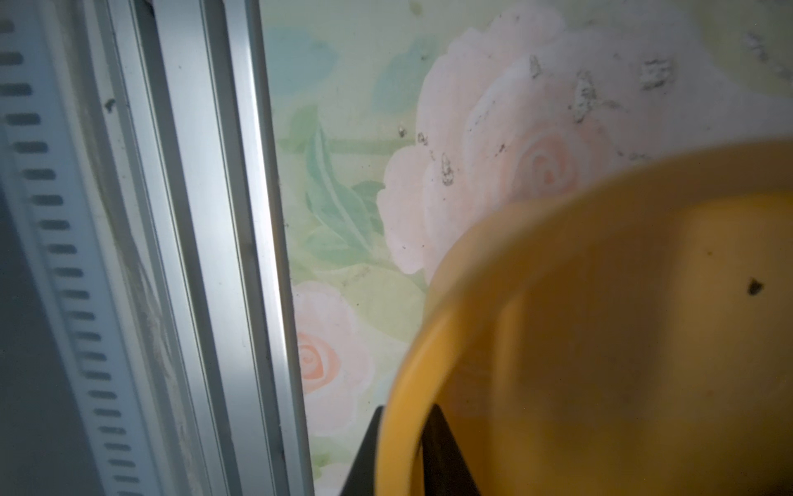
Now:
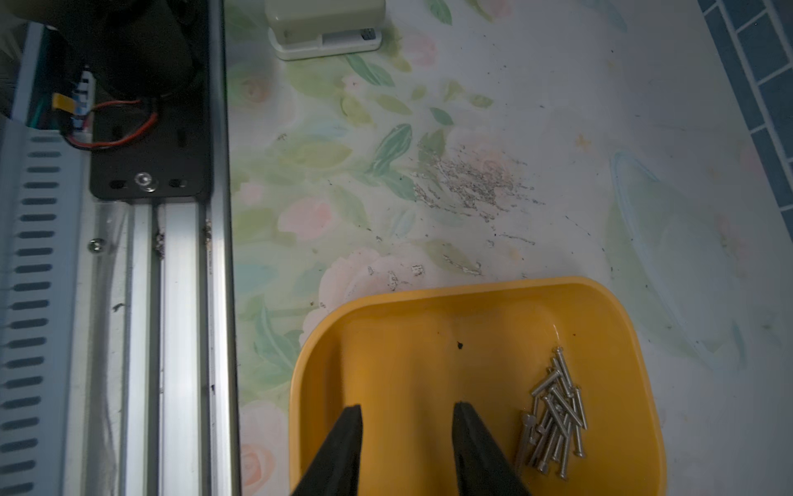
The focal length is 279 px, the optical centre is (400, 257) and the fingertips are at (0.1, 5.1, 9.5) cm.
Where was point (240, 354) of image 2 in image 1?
[287, 209]
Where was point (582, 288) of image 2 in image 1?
out of view
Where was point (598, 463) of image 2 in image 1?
out of view
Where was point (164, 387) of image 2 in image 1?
[196, 237]
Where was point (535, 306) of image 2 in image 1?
out of view
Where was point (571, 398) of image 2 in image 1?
out of view
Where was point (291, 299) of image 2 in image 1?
[365, 119]
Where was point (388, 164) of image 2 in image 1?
out of view
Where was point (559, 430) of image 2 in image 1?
out of view
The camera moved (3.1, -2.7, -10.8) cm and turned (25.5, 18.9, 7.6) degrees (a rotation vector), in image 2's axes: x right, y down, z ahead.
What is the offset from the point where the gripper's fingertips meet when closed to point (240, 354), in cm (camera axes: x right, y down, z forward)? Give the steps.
In image 1: (287, 209)
Lens distortion: small
Corrected for the turn = (287, 209) rotated by (-25.5, -18.9, -7.6) degrees = (151, 368)
Parallax in x = 151 - 240 = -89 px
Pixels from centre = 151 - 400 = -249 px
Depth = (focal length * move right - pixels from centre * move ahead) / parallax = (279 * 3.1 - (-249) * (-10.8)) / (-89) = (864.9 - 2689.2) / (-89) = -1824.3 / (-89) = 20.5 cm
Right of the camera ≈ -11.8 cm
Down from the camera ≈ 6.6 cm
Offset = (right, down, depth) - fingertips = (-11.8, 6.6, 20.5) - (0.1, 5.1, 9.5) = (-11.9, 1.5, 11.0) cm
If I closed now, would that point be between the fingertips? no
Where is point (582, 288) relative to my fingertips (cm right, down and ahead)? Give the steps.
In image 1: out of view, so can't triangulate
Depth by eye ≈ 22.4 cm
Right of the camera ≈ 14.7 cm
Down from the camera ≈ 2.3 cm
Offset = (right, down, depth) - fingertips = (14.7, 2.3, 22.4) - (0.1, 5.1, 9.5) = (14.6, -2.8, 12.9) cm
If I closed now, would that point be between the fingertips? no
